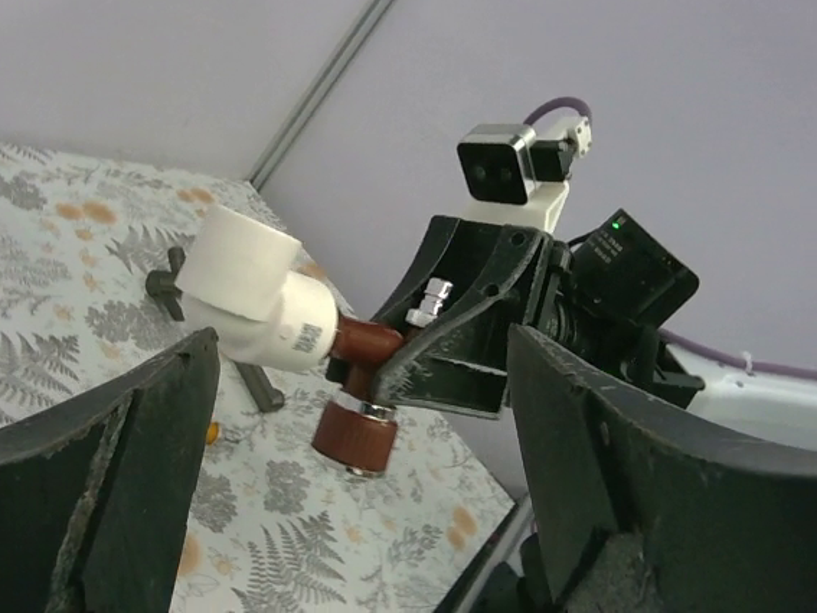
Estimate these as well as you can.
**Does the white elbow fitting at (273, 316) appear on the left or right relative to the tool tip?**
Left.

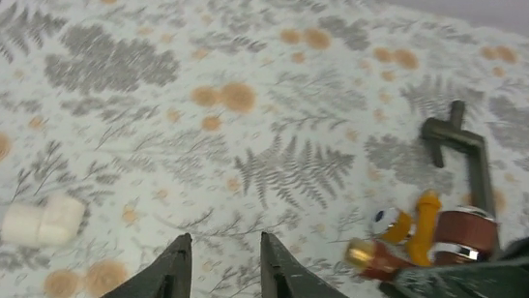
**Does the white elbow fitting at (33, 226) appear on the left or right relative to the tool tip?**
Left.

